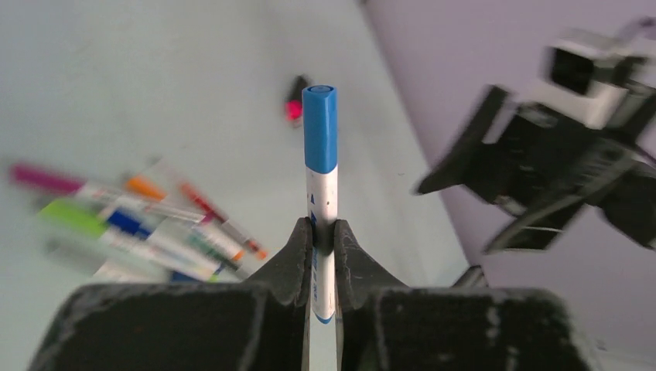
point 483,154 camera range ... 31.6 cm
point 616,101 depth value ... 27.1 cm
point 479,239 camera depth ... 76.5 cm
